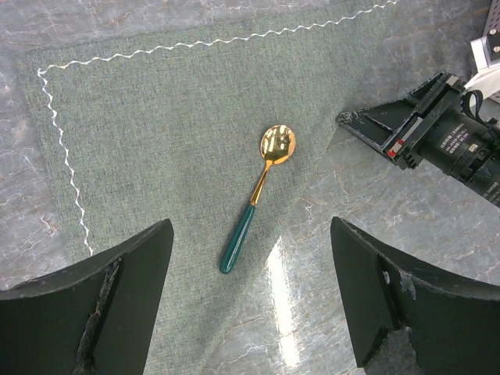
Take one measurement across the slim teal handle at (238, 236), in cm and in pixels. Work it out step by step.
Physical span ≈ 8.4 cm
Endpoints: (223, 273), (252, 205)
Span in pixels = √((252 − 223)² + (273 − 205)²) = 74 px
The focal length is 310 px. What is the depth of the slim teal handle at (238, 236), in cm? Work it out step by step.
Distance from the camera = focal length × physical span ÷ span in pixels = 310 × 8.4 ÷ 74 = 35.2 cm
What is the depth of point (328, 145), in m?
0.395
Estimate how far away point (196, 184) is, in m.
0.352
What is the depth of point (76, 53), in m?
0.328
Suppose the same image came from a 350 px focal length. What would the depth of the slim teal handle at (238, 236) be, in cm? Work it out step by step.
Distance from the camera = focal length × physical span ÷ span in pixels = 350 × 8.4 ÷ 74 = 39.7 cm
